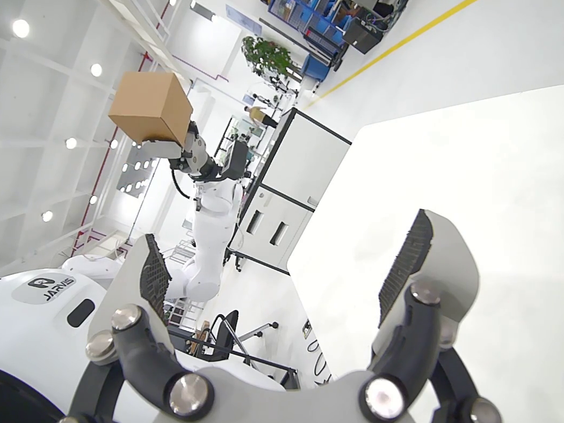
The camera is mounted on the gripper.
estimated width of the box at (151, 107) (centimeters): 11.8
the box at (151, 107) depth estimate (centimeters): 35.8
